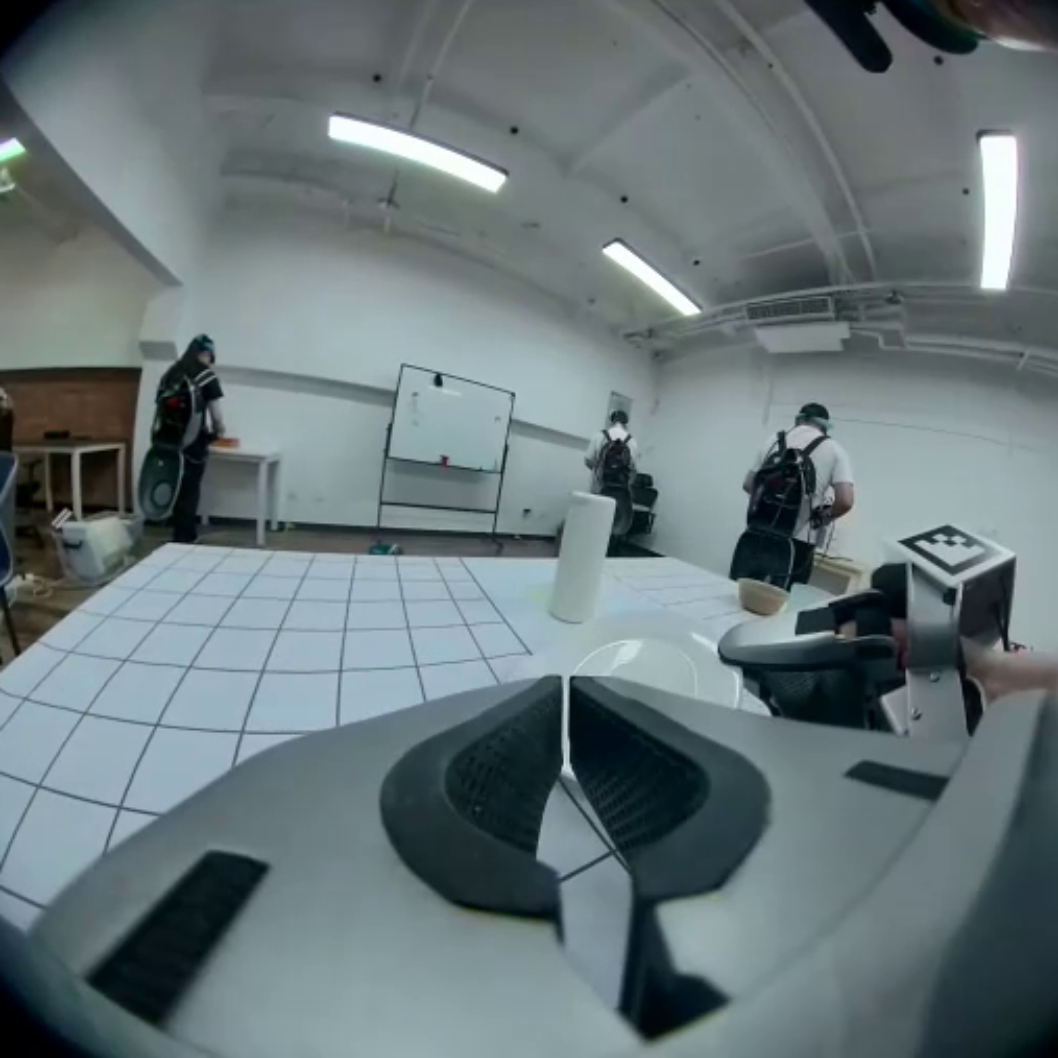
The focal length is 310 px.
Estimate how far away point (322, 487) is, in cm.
268.1
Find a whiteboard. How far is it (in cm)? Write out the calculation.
Position in the image: (458, 424)
Edge pixels: (395, 411), (507, 429)
Size in pixels = sqrt((507 - 395)**2 + (429 - 411)**2) = 113 px
True size ~ 116.1 cm
Distance from the camera = focal length * true size / size in pixels = 310 * 116.1 / 113 = 318.5 cm
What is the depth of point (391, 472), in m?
2.96
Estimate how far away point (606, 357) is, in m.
4.05
